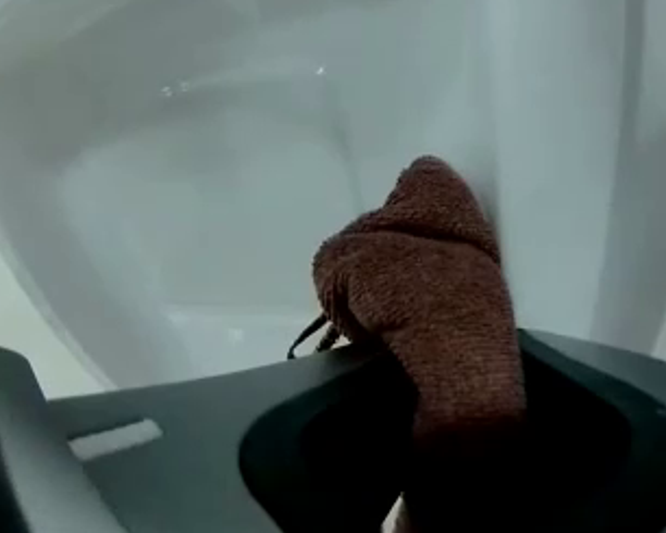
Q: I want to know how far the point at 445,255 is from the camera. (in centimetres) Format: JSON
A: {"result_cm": 9}
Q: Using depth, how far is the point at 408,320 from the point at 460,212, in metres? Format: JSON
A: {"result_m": 0.03}
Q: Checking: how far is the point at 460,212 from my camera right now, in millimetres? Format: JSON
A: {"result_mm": 90}
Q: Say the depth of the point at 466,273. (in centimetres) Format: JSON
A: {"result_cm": 8}
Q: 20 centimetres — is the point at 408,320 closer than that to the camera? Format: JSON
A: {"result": true}
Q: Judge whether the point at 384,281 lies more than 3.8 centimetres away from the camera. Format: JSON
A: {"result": true}
